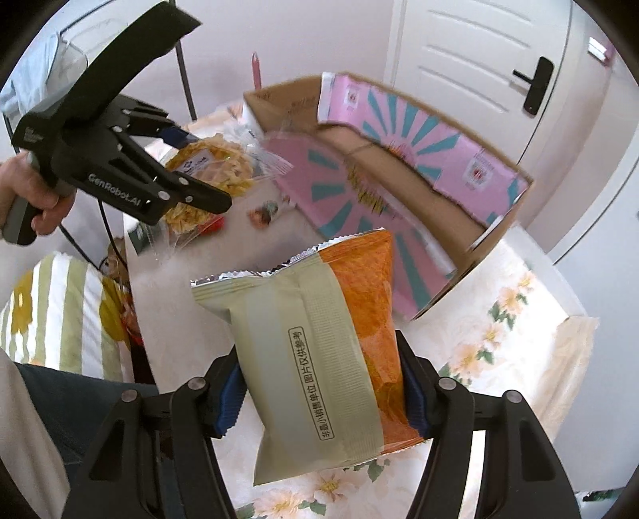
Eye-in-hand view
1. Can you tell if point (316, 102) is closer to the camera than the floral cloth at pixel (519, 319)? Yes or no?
no
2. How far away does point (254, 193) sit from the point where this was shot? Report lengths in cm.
28.0 centimetres
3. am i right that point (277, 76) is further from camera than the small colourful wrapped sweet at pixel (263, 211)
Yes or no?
yes
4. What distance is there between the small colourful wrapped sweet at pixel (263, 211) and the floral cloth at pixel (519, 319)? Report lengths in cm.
31.1 centimetres
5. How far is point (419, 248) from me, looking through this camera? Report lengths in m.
0.144 metres
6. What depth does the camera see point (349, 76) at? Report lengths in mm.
283 millimetres
